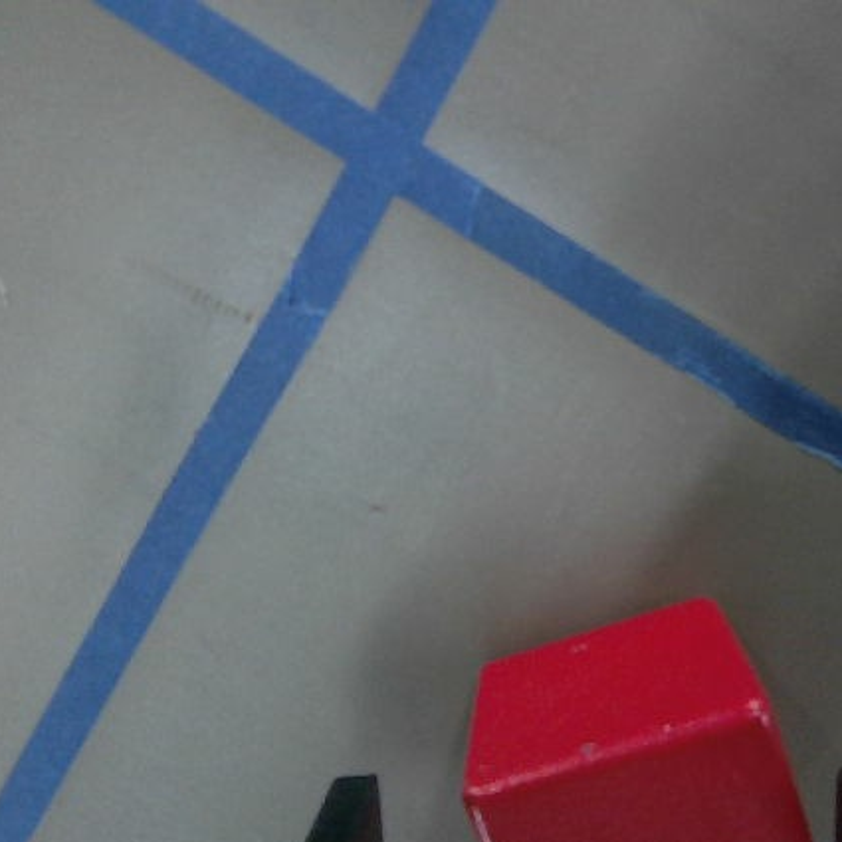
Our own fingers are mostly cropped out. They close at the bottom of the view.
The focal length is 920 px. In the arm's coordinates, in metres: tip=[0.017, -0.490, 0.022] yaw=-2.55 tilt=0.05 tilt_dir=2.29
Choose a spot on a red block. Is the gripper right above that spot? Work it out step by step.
Red block: at (634, 803)
Spot straight below the gripper: (603, 808)
Gap right in the picture ≈ 0.003 m
Gap up in the picture ≈ 0.012 m
Picture right, in the arm's axes = (cos(yaw), sin(yaw)) = (cos(-2.55), sin(-2.55)) = (-0.830, -0.558)
Picture up, in the arm's axes = (-sin(yaw), cos(yaw)) = (0.558, -0.830)
Move = gap right · picture right + gap up · picture up = 0.003 · (-0.830, -0.558) + 0.012 · (0.558, -0.830) = (0.004, -0.012) m
Target = tip + move = (0.017, -0.490) + (0.004, -0.012) = (0.021, -0.502) m
Length of the move = √(0.004² + (-0.012)²) = 0.013 m
Lined up (within 0.02 m)? 0.013 < 0.02, so yes
